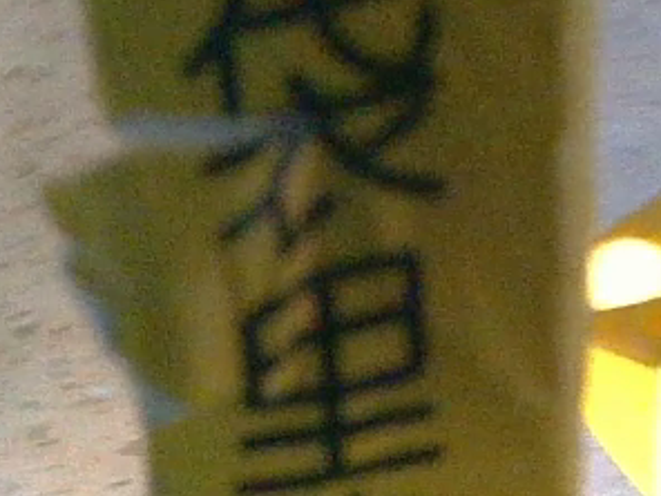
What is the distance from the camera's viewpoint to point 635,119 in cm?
26.2

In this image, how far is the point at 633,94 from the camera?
0.263m

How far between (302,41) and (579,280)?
21 millimetres

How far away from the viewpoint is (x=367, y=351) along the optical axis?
0.050 meters

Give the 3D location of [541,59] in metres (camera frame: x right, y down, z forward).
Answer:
(0.012, -0.010, 0.047)

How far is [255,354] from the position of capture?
51mm

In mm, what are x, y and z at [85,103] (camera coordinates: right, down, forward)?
(-50, -30, 184)

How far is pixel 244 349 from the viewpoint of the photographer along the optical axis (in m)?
0.051

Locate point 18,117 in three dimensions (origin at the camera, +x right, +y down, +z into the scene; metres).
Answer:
(-0.062, -0.026, 0.178)

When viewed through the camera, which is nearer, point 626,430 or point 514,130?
point 514,130

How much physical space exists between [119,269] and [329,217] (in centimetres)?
1.3

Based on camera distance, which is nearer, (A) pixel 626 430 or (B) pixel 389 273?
(B) pixel 389 273

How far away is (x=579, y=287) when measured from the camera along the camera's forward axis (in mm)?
51

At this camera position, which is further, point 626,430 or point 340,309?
point 626,430

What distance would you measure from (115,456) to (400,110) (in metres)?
0.153

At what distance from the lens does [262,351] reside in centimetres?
5.1

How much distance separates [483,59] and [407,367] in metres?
0.018

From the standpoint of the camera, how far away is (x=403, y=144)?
48 millimetres

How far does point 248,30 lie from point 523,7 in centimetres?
1.5

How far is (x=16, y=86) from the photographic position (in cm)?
17.8
